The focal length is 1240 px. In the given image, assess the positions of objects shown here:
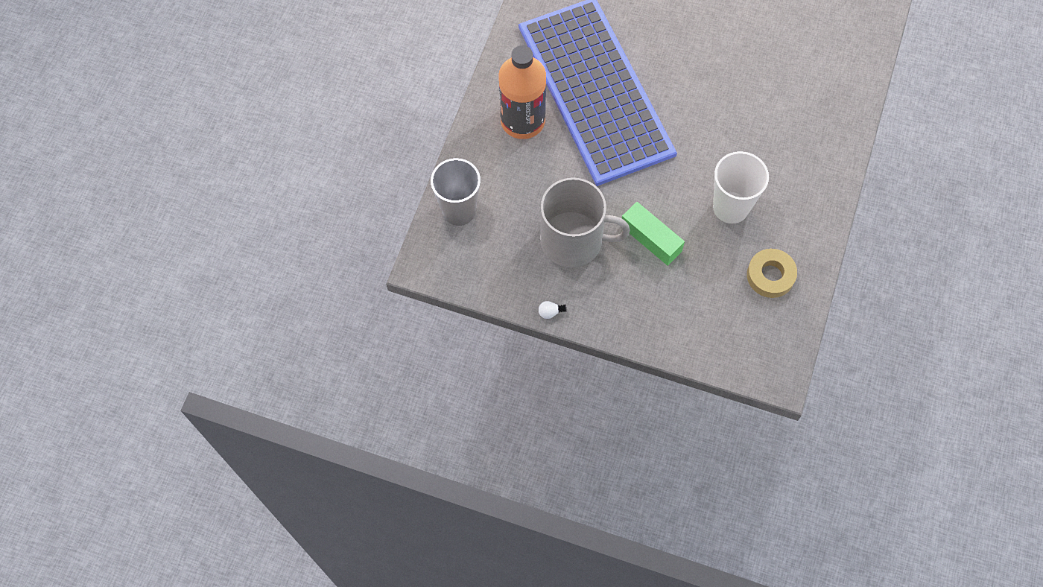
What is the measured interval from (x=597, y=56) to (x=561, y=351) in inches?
26.65

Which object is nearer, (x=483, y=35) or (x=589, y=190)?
(x=589, y=190)

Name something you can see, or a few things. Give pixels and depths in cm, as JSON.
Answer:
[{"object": "keyboard", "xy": [597, 91], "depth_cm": 188.0}, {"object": "cup", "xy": [457, 187], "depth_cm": 180.7}]

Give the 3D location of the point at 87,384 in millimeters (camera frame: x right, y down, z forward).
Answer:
(-826, 172, 2368)

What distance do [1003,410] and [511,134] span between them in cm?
113.1

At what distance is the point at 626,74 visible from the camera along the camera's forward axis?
1.892m

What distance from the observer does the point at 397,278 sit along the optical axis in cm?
178.5

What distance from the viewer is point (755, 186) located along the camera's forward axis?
1781 mm

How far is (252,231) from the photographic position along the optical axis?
2.488m

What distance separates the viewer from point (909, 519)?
7.412 feet

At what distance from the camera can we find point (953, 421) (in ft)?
7.638

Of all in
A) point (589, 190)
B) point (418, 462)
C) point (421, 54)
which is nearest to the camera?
point (589, 190)

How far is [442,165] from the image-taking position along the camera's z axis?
5.737 feet

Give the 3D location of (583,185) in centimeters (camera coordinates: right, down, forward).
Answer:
(8.7, -15.0, 173.5)

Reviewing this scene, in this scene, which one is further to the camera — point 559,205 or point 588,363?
point 588,363

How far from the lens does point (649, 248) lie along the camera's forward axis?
1.793 metres

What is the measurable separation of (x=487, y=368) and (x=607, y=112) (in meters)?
0.683

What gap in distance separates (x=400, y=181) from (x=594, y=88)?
0.742 m
